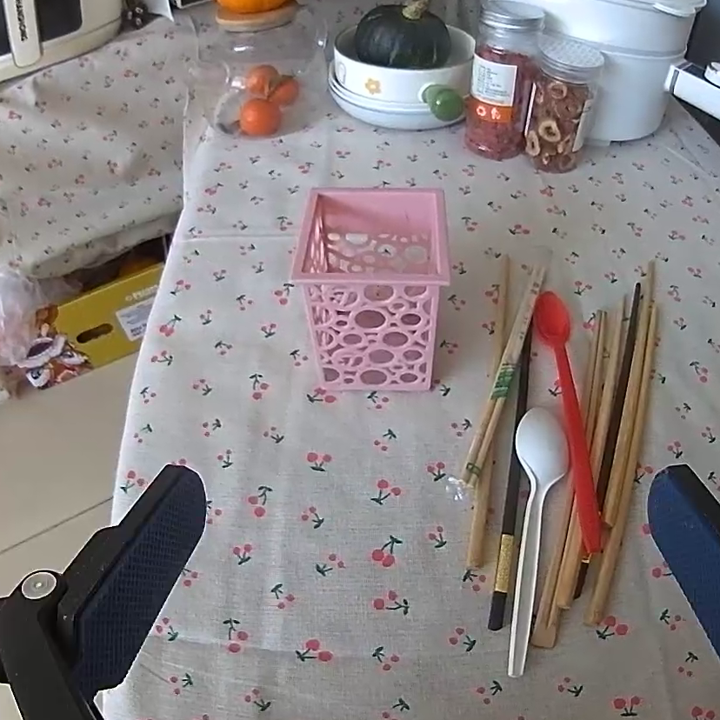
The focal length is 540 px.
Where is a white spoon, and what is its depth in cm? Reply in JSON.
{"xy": [540, 443], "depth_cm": 29.0}
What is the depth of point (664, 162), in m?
0.528
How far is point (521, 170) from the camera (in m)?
0.491
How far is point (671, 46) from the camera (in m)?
0.441
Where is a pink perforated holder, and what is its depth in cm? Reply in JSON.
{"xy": [376, 277], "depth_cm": 25.0}
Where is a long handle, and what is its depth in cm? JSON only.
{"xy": [583, 485], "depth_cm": 27.5}
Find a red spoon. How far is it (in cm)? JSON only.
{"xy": [550, 316], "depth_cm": 36.8}
